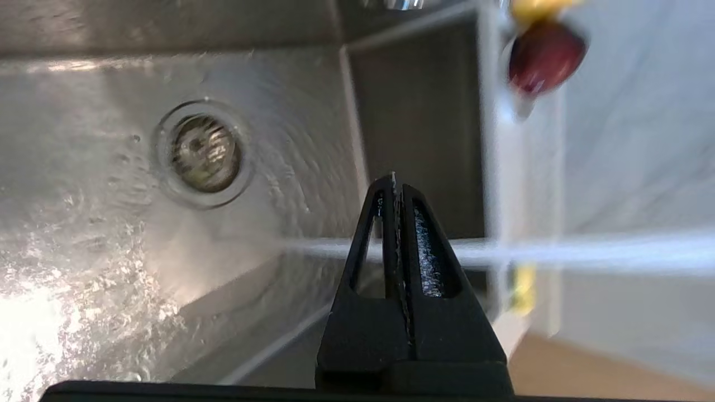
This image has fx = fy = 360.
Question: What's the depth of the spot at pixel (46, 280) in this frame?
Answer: about 29.4 centimeters

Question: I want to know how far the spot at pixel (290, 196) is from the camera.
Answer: about 47.9 centimeters

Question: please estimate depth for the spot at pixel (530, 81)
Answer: about 42.0 centimeters

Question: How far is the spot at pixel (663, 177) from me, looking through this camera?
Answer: about 44.4 centimeters

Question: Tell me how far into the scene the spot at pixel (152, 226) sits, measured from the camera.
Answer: about 35.1 centimeters

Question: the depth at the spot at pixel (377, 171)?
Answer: about 56.4 centimeters

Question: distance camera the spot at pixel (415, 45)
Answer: about 46.0 centimeters

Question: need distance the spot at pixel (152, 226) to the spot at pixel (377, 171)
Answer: about 32.3 centimeters

